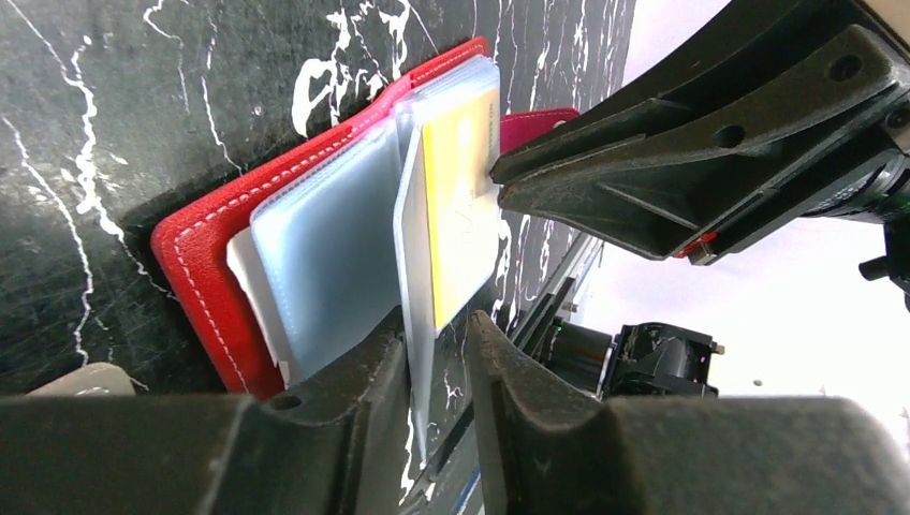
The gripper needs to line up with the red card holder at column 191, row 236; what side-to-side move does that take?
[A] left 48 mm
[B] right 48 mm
[A] left 48 mm
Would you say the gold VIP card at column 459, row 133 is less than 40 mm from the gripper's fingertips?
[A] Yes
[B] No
[B] No
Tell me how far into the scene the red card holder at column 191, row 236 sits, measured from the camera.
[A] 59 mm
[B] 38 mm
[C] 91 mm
[C] 91 mm
